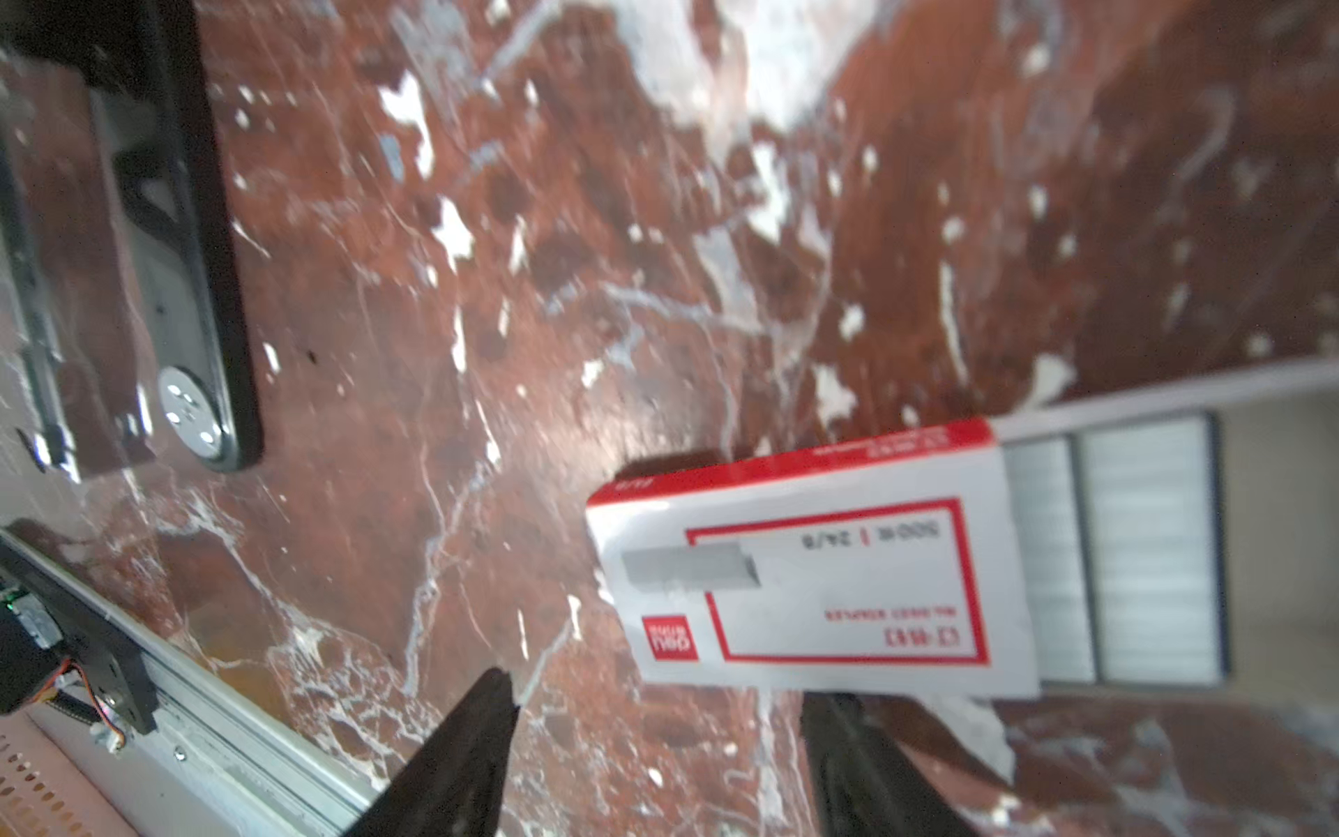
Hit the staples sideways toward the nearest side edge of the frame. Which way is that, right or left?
right
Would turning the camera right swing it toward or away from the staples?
toward
